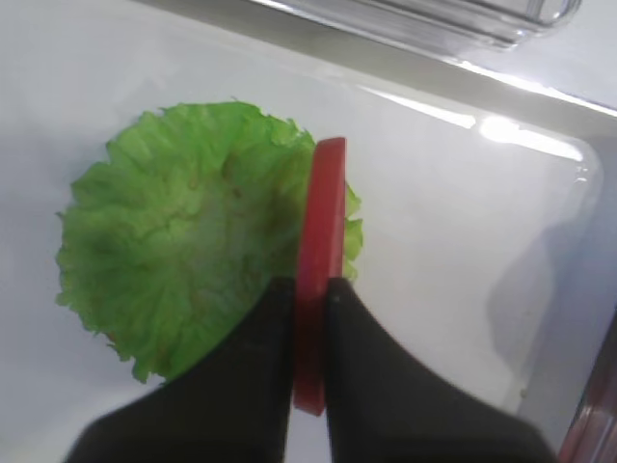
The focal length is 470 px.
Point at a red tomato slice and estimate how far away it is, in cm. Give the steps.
Position in the image: (321, 223)
Opposite edges: (302, 409), (336, 138)
Apparent span = √((336 − 302)² + (409 − 138)²) = 273 px
Actual span ≈ 7.0 cm
Distance = focal length × actual span ÷ apparent span = 470 × 7.0 ÷ 273 = 12.1 cm
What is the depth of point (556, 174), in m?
0.21
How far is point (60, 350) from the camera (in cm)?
21.7
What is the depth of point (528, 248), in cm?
21.9
